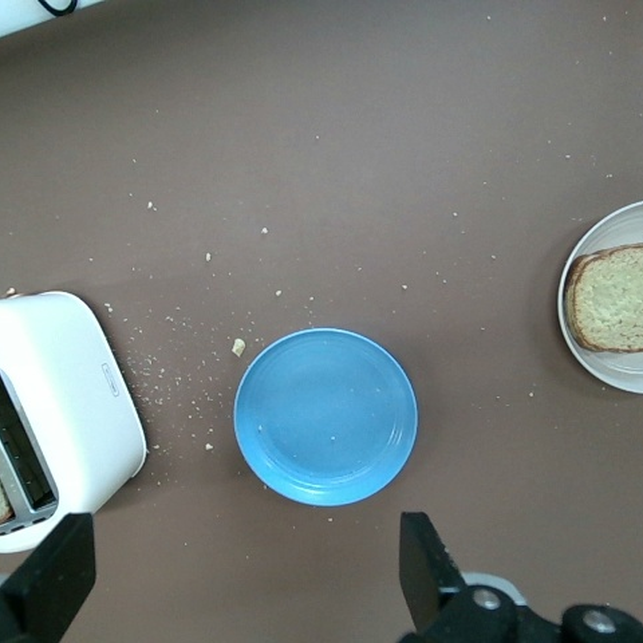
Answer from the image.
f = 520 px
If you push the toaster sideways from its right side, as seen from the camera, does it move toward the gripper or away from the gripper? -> away from the gripper
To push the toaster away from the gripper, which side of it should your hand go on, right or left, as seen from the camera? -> right
